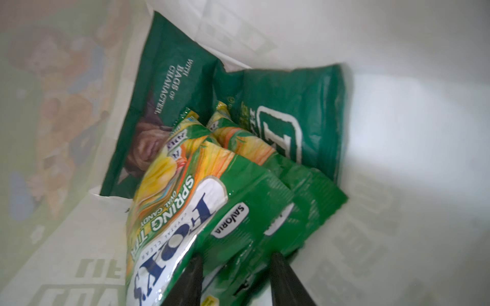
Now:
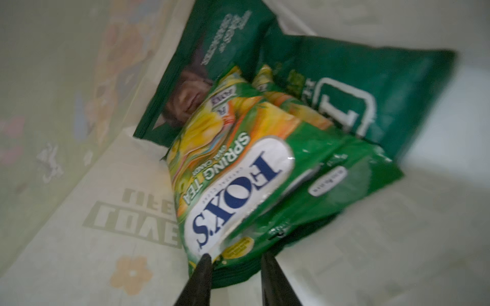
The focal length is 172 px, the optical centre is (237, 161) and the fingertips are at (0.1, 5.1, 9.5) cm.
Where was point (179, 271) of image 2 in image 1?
out of view
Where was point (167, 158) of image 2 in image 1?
[128, 211]
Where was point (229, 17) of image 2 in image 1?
[173, 67]
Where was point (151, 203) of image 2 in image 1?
[113, 271]
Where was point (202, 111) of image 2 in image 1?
[158, 157]
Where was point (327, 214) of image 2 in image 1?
[287, 253]
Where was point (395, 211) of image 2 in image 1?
[354, 239]
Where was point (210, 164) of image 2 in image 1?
[160, 212]
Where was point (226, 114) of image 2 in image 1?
[179, 157]
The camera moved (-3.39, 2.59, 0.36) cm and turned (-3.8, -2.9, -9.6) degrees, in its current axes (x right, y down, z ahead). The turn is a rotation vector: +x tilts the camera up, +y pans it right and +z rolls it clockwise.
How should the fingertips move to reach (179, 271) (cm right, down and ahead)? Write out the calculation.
In image 1: out of view, so can't triangulate
Estimated depth ≈ 16.1 cm
Right of the camera ≈ -5.5 cm
Down from the camera ≈ 9.6 cm
From the fingertips = (right, down, depth) - fingertips = (-5.5, 9.6, 16.1) - (0.1, 5.1, 9.5) = (-5.6, 4.5, 6.6) cm
Is that point where the fingertips would close? no
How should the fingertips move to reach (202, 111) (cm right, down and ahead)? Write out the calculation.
In image 1: (158, 157)
Lens distortion: small
Corrected for the turn = (158, 157) rotated by (3.8, 2.9, 9.6) degrees = (171, 134)
Shift in x = 171 - 202 = -31 px
Pixels from centre = 171 - 237 = -66 px
Depth = (focal length * move right - pixels from centre * move ahead) / shift = (172 * (-3.39) - (-66) * 0.36) / (-31) = (-583.08 - (-23.76)) / (-31) = -559.32 / (-31) = 18.0 cm
Right of the camera ≈ -3.7 cm
Down from the camera ≈ -4.9 cm
From the fingertips = (right, down, depth) - fingertips = (-3.7, -4.9, 18.0) - (0.1, 5.1, 9.5) = (-3.8, -10.0, 8.5) cm
Is that point where the fingertips would close? no
